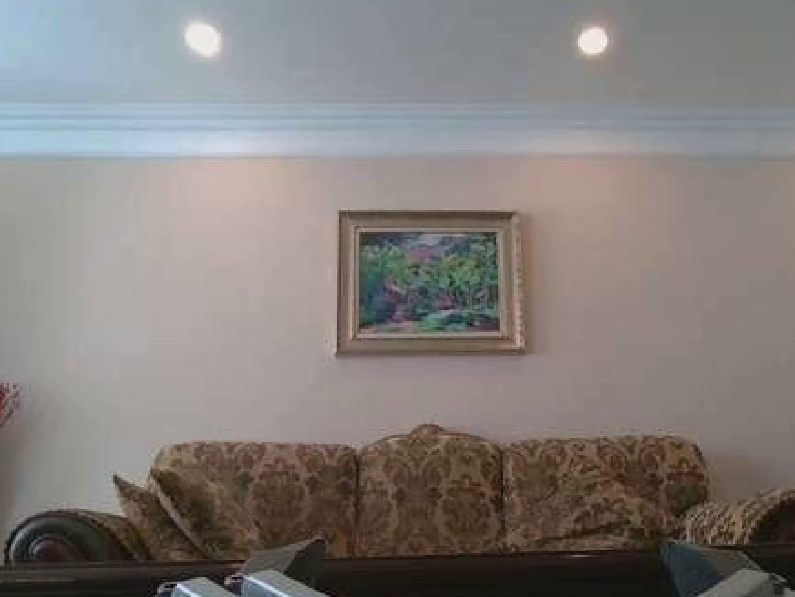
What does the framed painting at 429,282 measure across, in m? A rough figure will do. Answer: It's about 0.74 m across.
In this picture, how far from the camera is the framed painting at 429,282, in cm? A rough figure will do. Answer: About 289 cm from the camera.
